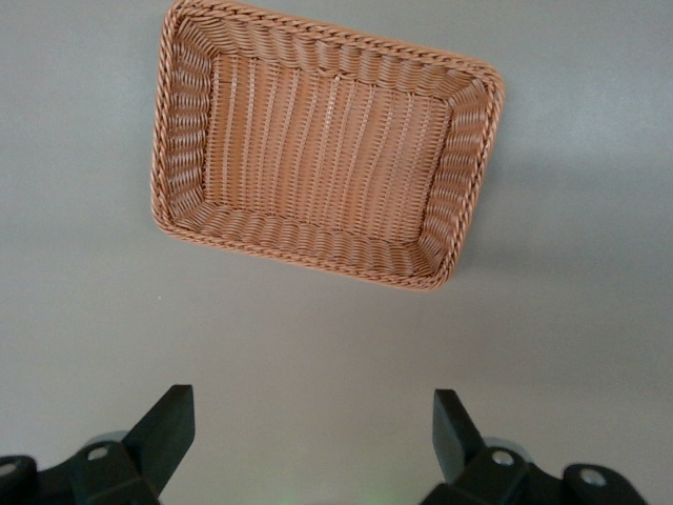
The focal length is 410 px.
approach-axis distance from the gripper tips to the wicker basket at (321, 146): 32 centimetres
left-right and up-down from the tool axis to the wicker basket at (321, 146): left by 1 centimetre; up by 16 centimetres
